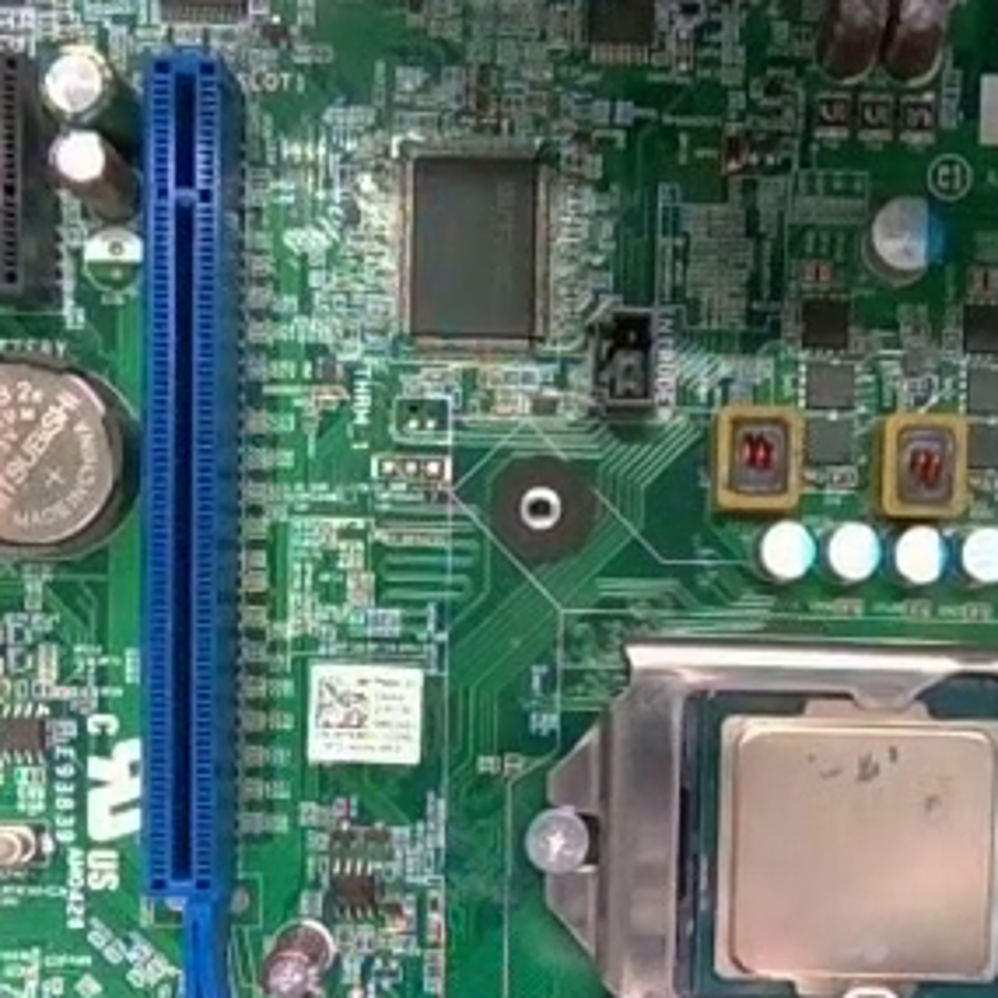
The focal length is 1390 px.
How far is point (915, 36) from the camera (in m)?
0.148
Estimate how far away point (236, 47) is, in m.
0.155
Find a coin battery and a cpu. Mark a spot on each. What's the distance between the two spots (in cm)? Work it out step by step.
Coin battery: pixel (15, 460), depth ≈ 15.2 cm
Cpu: pixel (859, 835), depth ≈ 15.7 cm
Offset across the image ≈ 10.3 cm
Depth offset = 15.7 - 15.2 = 0.5 cm
Total distance = √(offset across the image² + depth offset²) = √(10.3² + 0.5²) = 10.3 cm
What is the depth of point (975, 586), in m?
0.158
